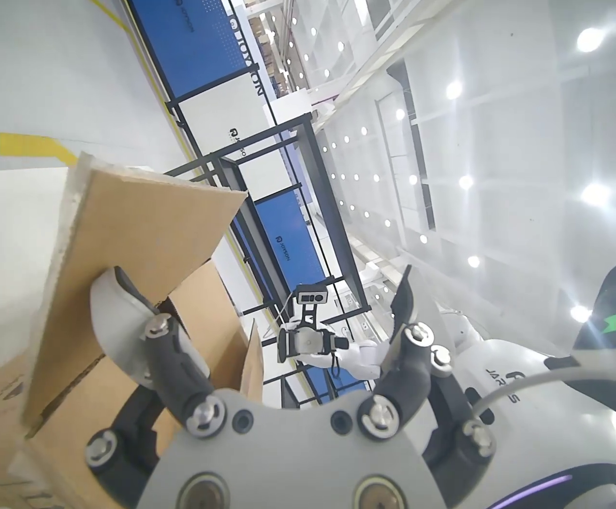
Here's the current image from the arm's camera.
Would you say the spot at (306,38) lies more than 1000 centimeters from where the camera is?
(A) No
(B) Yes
A

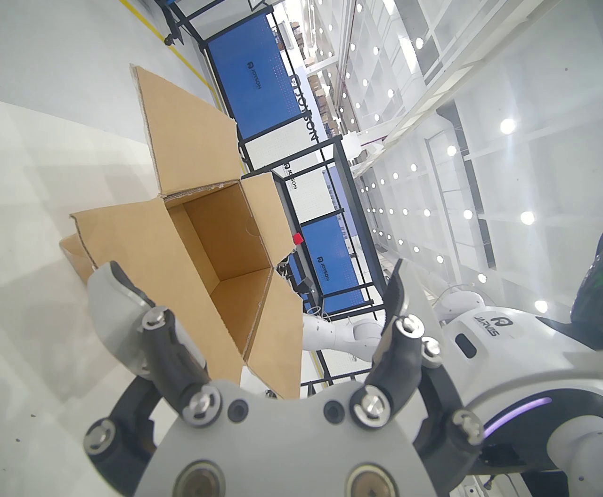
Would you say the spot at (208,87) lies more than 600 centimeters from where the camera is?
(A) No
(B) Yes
A

